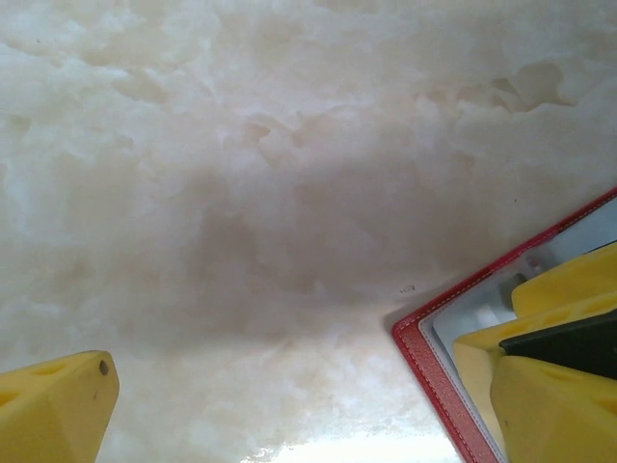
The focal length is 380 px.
What's the depth to the point at (380, 241) (meters)? Number only.

0.189

Estimate the true distance between the point at (387, 386) and the point at (537, 221). Measure in meters. Number only.

0.113

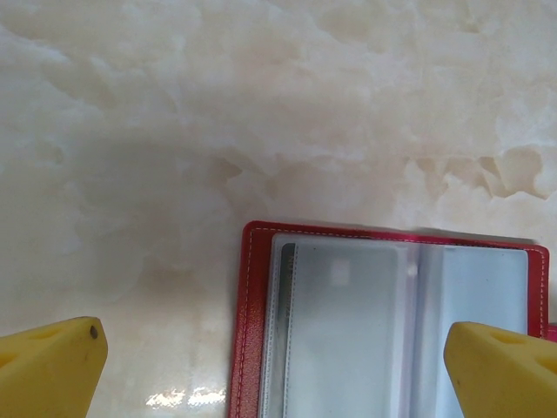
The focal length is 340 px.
What's the depth to the point at (302, 331) (meters)? Number only.

0.149

Estimate the true distance between the point at (83, 152) and the point at (506, 46). Measure in meters. Number only.

0.212

